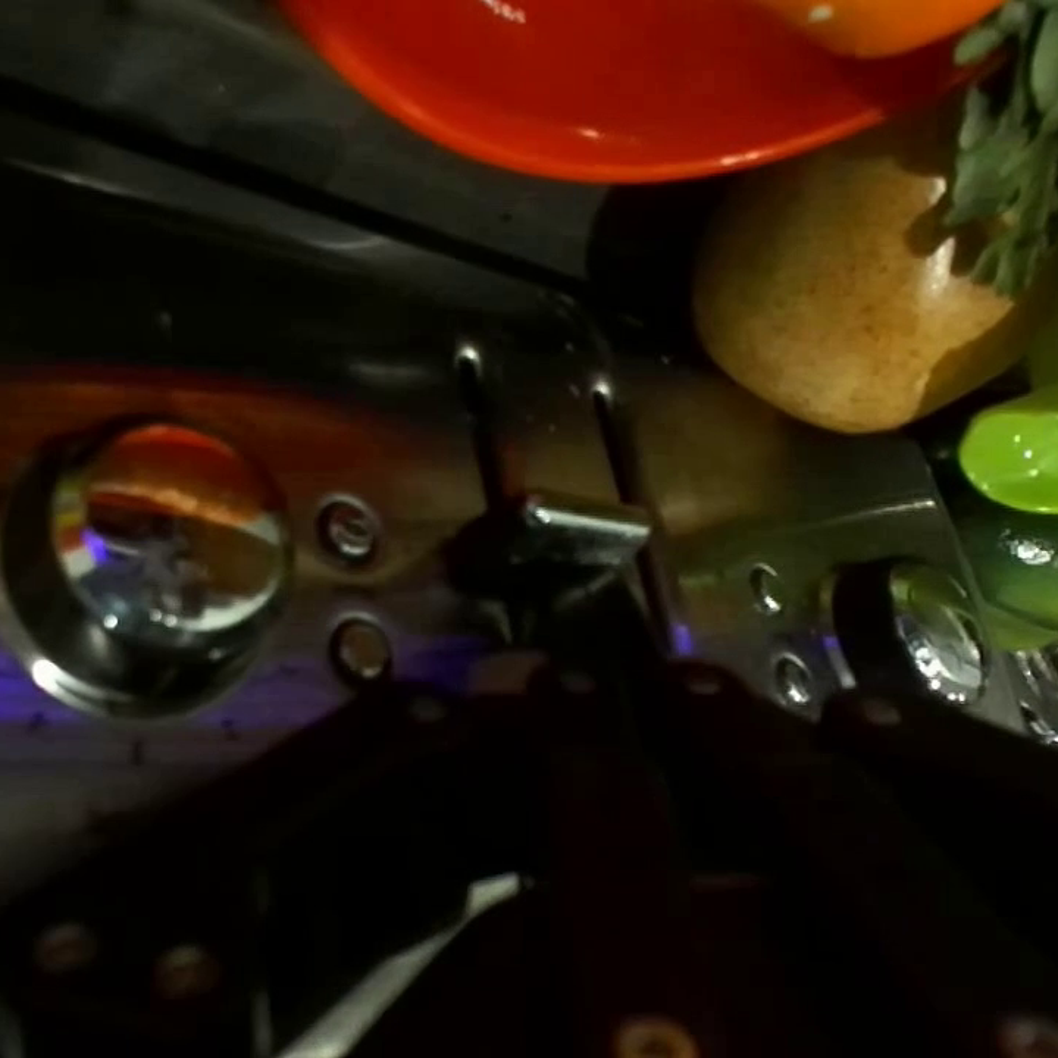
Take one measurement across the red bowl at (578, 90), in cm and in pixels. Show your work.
Physical span ≈ 8.1 cm
Opposite edges: (359, 91), (947, 91)
Span in pixels = 947 - 359 = 588 px
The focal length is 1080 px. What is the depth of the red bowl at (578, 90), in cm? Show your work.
Distance = focal length × physical span / span in pixels = 1080 × 8.1 / 588 = 14.9 cm
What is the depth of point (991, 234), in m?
0.182
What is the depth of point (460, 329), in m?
0.192
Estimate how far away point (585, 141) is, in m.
0.150
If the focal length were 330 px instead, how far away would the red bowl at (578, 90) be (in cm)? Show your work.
Distance = focal length × physical span / span in pixels = 330 × 8.1 / 588 = 4.5 cm
